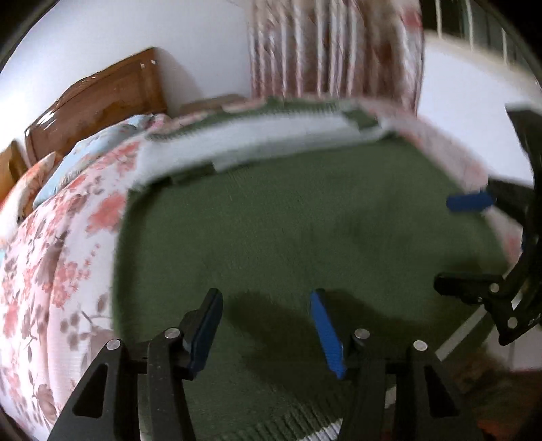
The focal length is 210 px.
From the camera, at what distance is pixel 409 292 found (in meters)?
0.11

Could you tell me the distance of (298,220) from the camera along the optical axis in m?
0.16

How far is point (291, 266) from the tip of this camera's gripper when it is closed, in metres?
0.02

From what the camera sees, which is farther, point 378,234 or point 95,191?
point 95,191

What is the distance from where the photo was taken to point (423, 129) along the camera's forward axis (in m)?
0.33

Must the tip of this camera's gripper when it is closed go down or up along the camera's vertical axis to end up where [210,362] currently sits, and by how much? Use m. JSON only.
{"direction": "down", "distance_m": 0.035}

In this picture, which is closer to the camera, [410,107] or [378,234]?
[378,234]

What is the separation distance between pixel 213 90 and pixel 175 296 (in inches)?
69.73

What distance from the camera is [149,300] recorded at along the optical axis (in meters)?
0.12

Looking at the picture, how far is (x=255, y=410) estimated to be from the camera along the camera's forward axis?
81mm

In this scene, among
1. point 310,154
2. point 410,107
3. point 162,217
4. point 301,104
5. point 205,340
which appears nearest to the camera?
point 205,340

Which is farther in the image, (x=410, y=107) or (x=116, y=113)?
(x=116, y=113)

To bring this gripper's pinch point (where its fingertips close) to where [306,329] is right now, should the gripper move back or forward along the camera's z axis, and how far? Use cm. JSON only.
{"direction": "back", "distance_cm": 2.3}

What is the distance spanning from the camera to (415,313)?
0.10 metres

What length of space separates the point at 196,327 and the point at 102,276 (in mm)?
144

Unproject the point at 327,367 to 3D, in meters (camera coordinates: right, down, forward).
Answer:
(0.032, 0.070, 0.092)

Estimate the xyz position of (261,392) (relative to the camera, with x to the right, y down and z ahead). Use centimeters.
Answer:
(-0.3, 8.1, 8.7)

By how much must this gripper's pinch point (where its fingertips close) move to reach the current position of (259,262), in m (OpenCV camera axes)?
(-0.004, -0.019, 0.005)

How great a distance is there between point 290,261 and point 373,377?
0.305 ft

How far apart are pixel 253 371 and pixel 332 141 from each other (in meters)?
0.26

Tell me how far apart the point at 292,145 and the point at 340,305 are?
0.624 feet

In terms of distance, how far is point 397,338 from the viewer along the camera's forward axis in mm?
97

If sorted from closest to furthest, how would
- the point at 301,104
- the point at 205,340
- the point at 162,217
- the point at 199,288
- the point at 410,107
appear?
the point at 205,340 < the point at 199,288 < the point at 162,217 < the point at 301,104 < the point at 410,107

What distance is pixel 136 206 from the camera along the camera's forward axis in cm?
18.4

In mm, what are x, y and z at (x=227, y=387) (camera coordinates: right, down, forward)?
(-21, 81, 89)

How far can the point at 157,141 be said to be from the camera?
261 mm

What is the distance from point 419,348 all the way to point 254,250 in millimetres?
114
